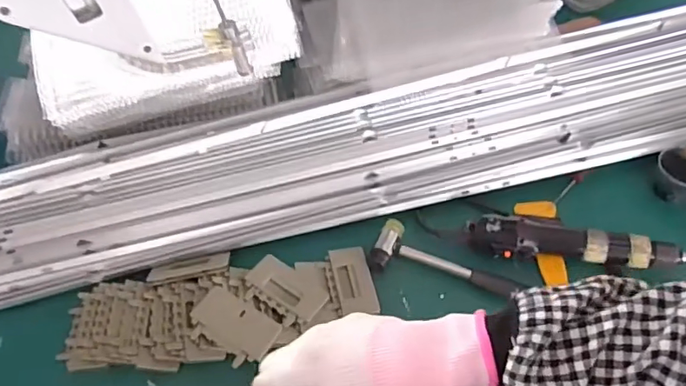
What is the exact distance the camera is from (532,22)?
692mm

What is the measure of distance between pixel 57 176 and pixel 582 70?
66.2 centimetres

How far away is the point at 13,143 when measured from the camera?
0.695 meters

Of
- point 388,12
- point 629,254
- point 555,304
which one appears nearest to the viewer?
point 555,304

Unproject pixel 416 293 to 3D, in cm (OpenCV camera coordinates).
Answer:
(8.2, 11.1, 57.3)

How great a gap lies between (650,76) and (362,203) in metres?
0.423

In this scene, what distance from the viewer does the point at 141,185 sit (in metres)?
0.619

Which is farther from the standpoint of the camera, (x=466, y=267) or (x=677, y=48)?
(x=677, y=48)

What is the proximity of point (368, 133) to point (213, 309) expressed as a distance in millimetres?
278

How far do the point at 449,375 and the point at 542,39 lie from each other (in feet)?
1.713

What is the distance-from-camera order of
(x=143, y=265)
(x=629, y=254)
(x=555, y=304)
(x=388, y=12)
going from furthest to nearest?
(x=388, y=12) > (x=143, y=265) > (x=629, y=254) > (x=555, y=304)

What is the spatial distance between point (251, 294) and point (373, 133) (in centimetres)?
24.6

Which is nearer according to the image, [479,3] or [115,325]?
[115,325]

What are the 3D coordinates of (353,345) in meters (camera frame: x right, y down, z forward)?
(0.007, 0.095, 0.326)

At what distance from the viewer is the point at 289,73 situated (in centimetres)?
77.4

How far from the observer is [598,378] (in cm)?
28.9

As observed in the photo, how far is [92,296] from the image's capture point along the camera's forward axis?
567 mm

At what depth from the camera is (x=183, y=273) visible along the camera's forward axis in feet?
1.900

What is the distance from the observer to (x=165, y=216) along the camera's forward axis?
622 millimetres

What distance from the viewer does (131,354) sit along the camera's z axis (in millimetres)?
529

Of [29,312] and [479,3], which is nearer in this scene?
[29,312]

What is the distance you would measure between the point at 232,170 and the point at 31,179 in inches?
8.69

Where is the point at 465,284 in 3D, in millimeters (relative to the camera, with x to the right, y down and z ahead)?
(136, 101, 569)
